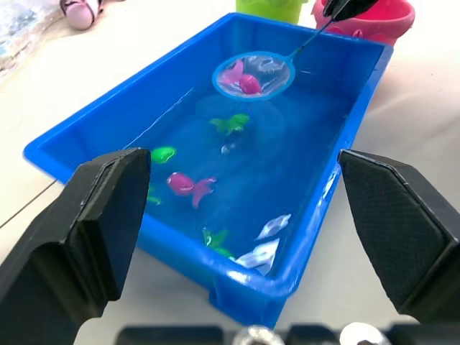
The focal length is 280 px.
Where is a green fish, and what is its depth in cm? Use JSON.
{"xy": [235, 123], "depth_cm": 28.3}
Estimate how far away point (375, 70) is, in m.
0.271
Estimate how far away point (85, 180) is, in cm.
6.6
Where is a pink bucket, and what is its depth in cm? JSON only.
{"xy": [372, 24], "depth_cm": 31.2}
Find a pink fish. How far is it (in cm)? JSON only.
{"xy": [181, 183], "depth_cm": 22.2}
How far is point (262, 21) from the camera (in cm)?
32.6
